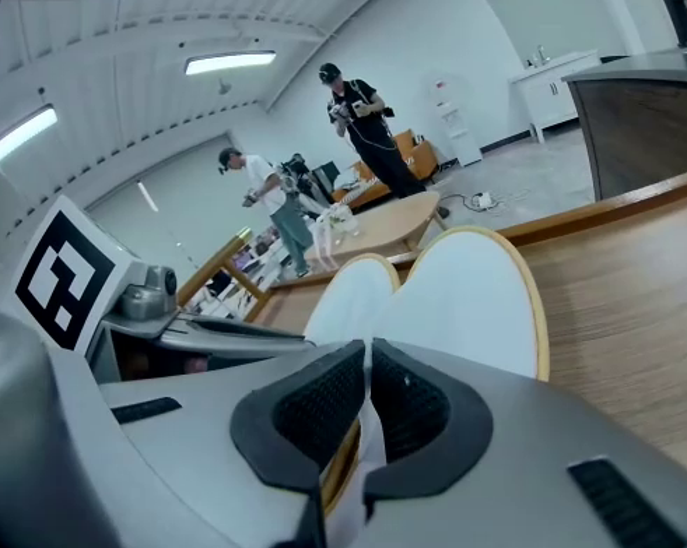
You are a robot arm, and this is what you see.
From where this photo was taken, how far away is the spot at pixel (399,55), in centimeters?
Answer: 179.4
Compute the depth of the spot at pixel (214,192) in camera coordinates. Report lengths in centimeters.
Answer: 308.5
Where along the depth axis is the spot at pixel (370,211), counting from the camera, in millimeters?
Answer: 1345
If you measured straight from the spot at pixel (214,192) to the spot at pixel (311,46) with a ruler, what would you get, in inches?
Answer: 108.1
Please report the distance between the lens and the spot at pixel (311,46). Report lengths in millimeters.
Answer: 2078
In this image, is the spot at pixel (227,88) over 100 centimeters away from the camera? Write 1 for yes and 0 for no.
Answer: 1
